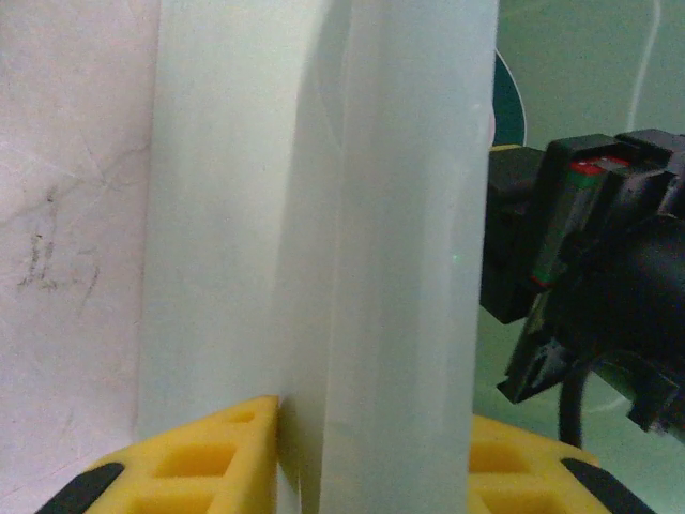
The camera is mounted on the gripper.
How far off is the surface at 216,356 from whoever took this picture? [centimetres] 12.5
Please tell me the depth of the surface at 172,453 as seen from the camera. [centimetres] 6.7
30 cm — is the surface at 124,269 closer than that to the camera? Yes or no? Yes
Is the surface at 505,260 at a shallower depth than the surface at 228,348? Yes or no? No
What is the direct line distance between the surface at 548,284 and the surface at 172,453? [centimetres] 12.0
